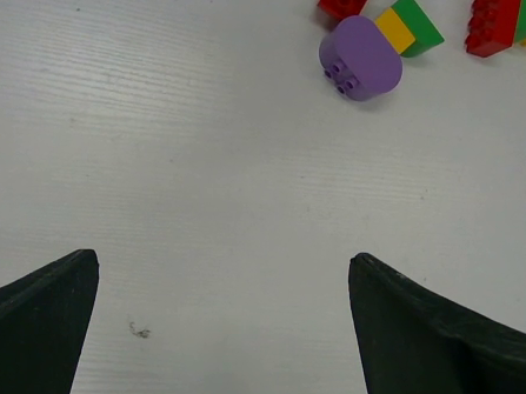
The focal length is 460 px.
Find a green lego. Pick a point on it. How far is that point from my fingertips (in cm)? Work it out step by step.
Where the fingertips would meet: at (219, 262), depth ≈ 14.9 cm
Green lego: at (407, 7), depth ≈ 34.3 cm
Forward = object depth − fingertip depth = 34.3 − 14.9 = 19.4 cm
Right of the fingertips ≈ 13.4 cm
Down from the fingertips ≈ -16.9 cm
Straight-line distance = √(forward² + right² + down²) = √(19.4² + 13.4² + (-16.9)²) = 29.0 cm
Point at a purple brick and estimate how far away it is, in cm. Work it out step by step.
Position in the image: (360, 61)
Edges: (335, 30), (383, 92)
Apparent size = √((383 − 335)² + (92 − 30)²) = 78 px
Real size ≈ 5.8 cm
Depth = focal length × real size / apparent size = 460 × 5.8 / 78 = 34.2 cm
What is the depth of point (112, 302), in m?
0.335
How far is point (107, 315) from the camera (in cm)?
33.5
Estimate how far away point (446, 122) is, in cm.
38.4
